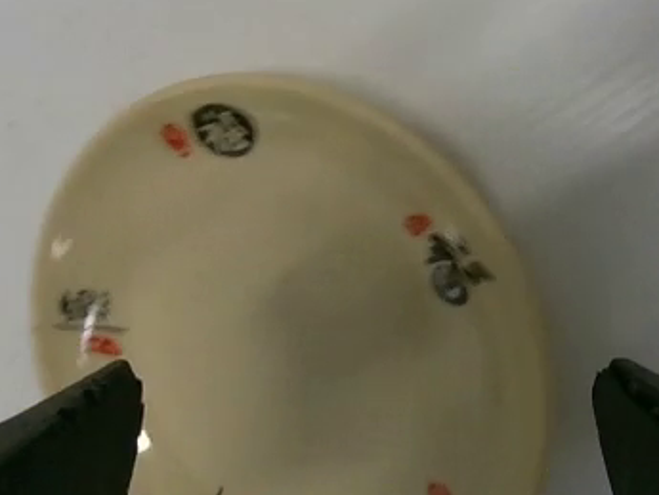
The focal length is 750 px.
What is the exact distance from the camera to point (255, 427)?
0.685 ft

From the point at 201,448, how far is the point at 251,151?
89 mm

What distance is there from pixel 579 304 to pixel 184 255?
0.105 m

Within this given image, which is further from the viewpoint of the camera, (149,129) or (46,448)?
(149,129)

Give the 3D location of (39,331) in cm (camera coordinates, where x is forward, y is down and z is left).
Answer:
(22.5, 2.5, 8.5)

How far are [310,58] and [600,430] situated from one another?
109 mm

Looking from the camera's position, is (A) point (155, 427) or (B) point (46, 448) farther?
(A) point (155, 427)

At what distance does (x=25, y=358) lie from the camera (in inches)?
9.89

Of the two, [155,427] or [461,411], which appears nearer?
[461,411]

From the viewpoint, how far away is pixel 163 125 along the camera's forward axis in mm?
194

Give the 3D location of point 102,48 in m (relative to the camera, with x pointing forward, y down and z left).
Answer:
(0.213, -0.055, 0.063)

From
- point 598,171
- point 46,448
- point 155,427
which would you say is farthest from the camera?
point 155,427

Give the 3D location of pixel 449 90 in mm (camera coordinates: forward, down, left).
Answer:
(171, -36, -28)

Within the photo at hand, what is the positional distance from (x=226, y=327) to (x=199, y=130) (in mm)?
53

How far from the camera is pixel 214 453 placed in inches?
8.55

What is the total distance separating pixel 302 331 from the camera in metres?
0.195

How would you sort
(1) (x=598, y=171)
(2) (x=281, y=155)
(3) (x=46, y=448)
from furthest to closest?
(2) (x=281, y=155) > (1) (x=598, y=171) > (3) (x=46, y=448)

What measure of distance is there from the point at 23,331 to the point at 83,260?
4.8 cm

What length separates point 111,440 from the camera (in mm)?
132

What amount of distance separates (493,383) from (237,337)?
7.2 centimetres

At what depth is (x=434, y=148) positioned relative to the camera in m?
0.174

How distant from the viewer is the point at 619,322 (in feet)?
0.536

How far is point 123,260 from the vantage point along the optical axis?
216 millimetres
